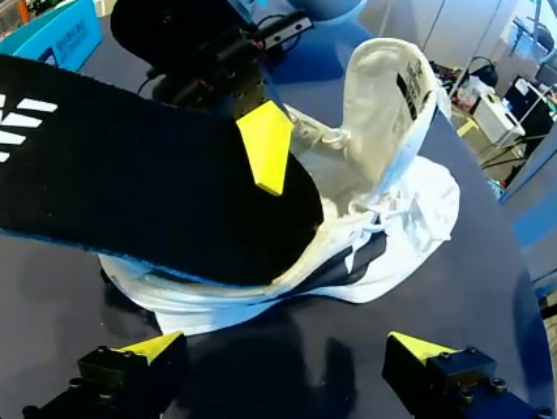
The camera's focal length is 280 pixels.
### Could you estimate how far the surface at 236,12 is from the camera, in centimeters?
Its depth is about 14.1 cm.

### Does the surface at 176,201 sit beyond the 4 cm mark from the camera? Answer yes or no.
yes

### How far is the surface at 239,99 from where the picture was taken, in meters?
I'd say 0.131 m.

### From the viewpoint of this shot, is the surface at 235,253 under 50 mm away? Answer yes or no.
no

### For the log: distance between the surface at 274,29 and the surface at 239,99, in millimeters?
About 60 mm apart.

